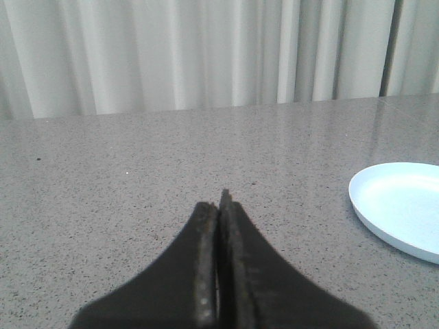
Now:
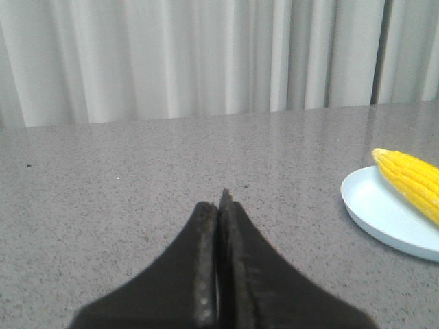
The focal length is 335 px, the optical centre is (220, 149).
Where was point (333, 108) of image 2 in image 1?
[341, 100]
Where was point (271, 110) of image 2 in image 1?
[279, 101]
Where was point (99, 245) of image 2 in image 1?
[110, 243]
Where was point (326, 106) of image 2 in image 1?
[334, 98]
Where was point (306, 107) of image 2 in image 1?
[314, 99]
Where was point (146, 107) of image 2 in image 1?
[153, 98]
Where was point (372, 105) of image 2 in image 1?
[381, 97]
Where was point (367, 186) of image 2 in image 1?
[375, 184]
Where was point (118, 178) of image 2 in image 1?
[127, 173]
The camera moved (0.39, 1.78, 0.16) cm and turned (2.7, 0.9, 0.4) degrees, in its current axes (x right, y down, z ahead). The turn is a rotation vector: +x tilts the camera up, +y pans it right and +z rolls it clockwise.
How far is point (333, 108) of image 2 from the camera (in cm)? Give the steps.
Match in image 1: (341, 100)
Lens distortion: small
Without the rotation = (341, 100) rotated by (-2.7, -0.9, -0.4) degrees = (334, 115)
Parallax in y = 115 − 108 = 7 px, too small to triangulate
Estimated depth ≈ 78.8 cm
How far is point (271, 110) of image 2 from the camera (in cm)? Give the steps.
Match in image 1: (279, 101)
Lens distortion: small
Without the rotation = (279, 101) rotated by (-2.7, -0.9, -0.4) degrees = (273, 117)
Parallax in y = 117 − 110 = 7 px, too small to triangulate
Estimated depth ≈ 78.9 cm
